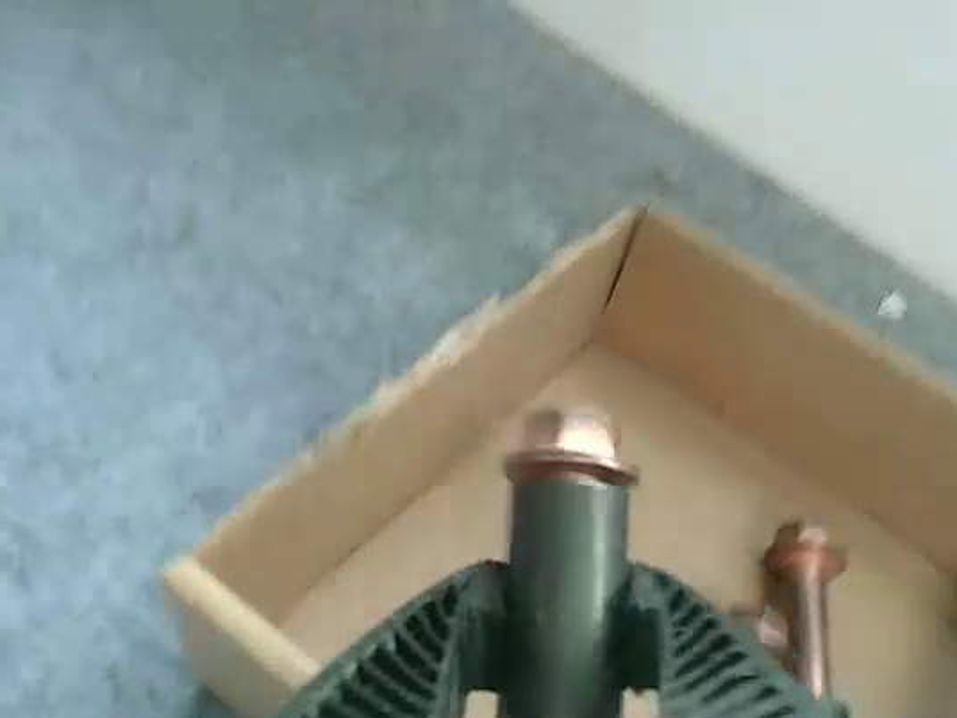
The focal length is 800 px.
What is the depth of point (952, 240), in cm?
31.1
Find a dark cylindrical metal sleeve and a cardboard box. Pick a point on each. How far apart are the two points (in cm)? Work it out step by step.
Dark cylindrical metal sleeve: at (570, 517), depth ≈ 11.2 cm
Cardboard box: at (765, 411), depth ≈ 23.0 cm
Offset in the image plane ≈ 5.6 cm
Depth offset = 23.0 - 11.2 = 11.8 cm
Distance = √(offset in the image plane² + depth offset²) = √(5.6² + 11.8²) = 13.1 cm
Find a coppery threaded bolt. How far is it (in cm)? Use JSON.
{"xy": [800, 558], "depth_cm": 20.2}
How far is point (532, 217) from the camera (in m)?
0.288
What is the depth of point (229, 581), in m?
0.142
